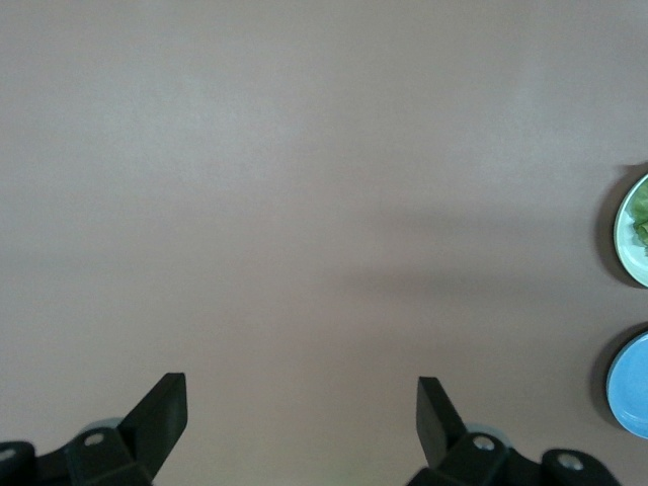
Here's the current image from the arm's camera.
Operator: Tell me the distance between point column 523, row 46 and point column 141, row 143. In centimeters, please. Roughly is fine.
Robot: I'd say 55 centimetres.
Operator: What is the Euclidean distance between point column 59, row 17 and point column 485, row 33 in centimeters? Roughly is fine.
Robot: ~57 centimetres
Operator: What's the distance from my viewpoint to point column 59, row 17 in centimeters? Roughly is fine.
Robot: It's roughly 52 centimetres from the lens.
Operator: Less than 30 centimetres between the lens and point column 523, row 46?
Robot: no
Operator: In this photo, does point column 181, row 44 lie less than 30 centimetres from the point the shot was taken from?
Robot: no
